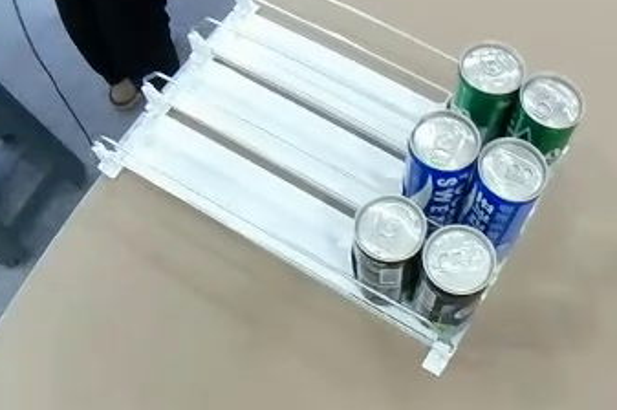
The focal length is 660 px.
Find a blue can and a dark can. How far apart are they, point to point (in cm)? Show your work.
Blue can: pixel (443, 140), depth ~ 46.5 cm
Dark can: pixel (460, 262), depth ~ 45.7 cm
Offset in the image plane ~ 9.0 cm
Depth offset = 46.5 - 45.7 = 0.8 cm
Distance = sqrt(offset in the image plane**2 + depth offset**2) = sqrt(9.0**2 + 0.8**2) = 9.0 cm
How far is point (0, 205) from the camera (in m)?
1.51
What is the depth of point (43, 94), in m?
1.65
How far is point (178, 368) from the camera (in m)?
0.55
